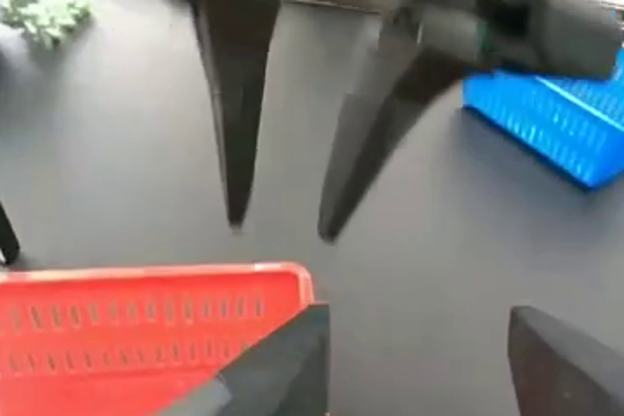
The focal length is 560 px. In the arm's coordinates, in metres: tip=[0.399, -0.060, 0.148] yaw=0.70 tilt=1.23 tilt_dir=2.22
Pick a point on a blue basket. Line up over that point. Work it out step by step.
Blue basket: at (595, 123)
Going straight down, the gripper lands: below the picture
Offset right in the picture ≈ 0.143 m
Offset up in the picture ≈ 0.242 m
Picture right, in the arm's axes = (cos(yaw), sin(yaw)) = (cos(0.70), sin(0.70)) = (0.765, 0.644)
Picture up, in the arm's axes = (-sin(yaw), cos(yaw)) = (-0.644, 0.765)
Move = offset right × picture right + offset up × picture up = 0.143 × (0.765, 0.644) + 0.242 × (-0.644, 0.765) = (-0.046, 0.277) m
Target = tip + move = (0.399, -0.060) + (-0.046, 0.277) = (0.353, 0.217) m
Length of the move = √((-0.046)² + 0.277²) = 0.281 m
Already lined up (within 0.02 m)? 0.281 ≥ 0.02, so no
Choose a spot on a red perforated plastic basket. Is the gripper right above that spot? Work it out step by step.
Red perforated plastic basket: at (9, 357)
Going straight down, the gripper lands: below the picture
Offset right in the picture ≈ -0.139 m
Offset up in the picture ≈ 0.068 m
Picture right, in the arm's axes = (cos(yaw), sin(yaw)) = (cos(0.70), sin(0.70)) = (0.765, 0.644)
Picture up, in the arm's axes = (-sin(yaw), cos(yaw)) = (-0.644, 0.765)
Move = offset right × picture right + offset up × picture up = -0.139 × (0.765, 0.644) + 0.068 × (-0.644, 0.765) = (-0.150, -0.037) m
Target = tip + move = (0.399, -0.060) + (-0.150, -0.037) = (0.249, -0.097) m
Length of the move = √((-0.150)² + (-0.037)²) = 0.154 m
Lined up (within 0.02 m)? 0.154 ≥ 0.02, so no
